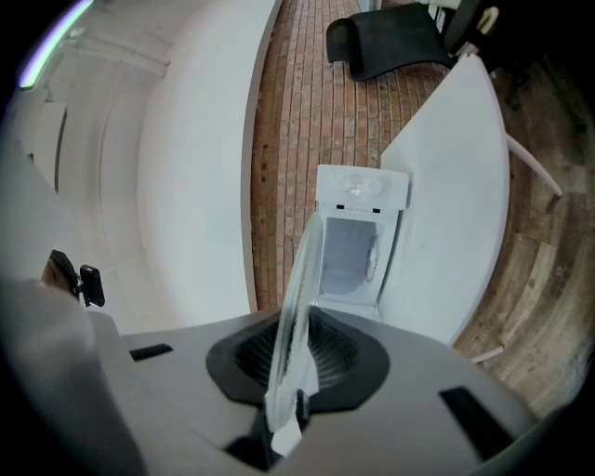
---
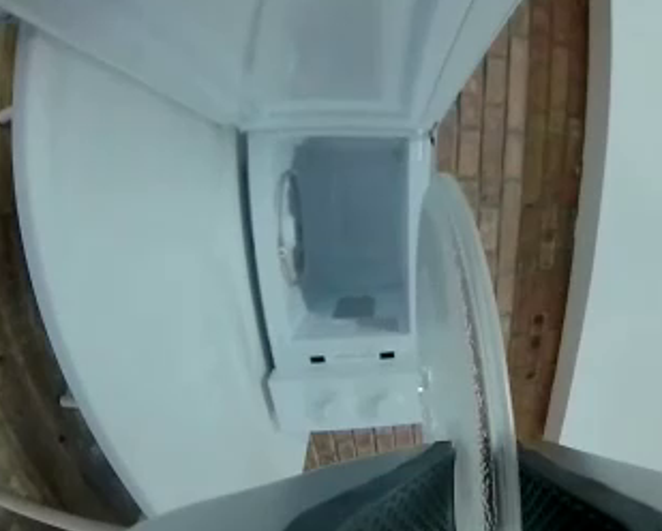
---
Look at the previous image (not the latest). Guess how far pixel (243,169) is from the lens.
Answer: Depth: 67.6 centimeters.
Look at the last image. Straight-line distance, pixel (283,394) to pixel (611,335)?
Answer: I get 81.2 centimeters.
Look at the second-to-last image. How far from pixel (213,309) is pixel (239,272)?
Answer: Looks like 55.8 centimeters.
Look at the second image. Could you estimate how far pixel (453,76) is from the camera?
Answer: Approximately 22.4 centimeters.
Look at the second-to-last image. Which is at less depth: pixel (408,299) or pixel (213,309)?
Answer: Pixel (408,299) sits closer.
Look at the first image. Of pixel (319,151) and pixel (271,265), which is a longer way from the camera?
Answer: Pixel (271,265) is more distant.
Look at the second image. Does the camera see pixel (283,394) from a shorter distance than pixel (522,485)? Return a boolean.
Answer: False
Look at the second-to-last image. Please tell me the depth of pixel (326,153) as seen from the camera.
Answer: Close to 66.5 centimeters.
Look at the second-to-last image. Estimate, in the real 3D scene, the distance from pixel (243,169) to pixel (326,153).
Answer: Straight line: 44.7 centimeters.
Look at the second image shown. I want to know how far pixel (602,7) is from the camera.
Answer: Around 46.2 centimeters.
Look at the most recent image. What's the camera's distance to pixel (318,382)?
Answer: Close to 48.1 centimeters.
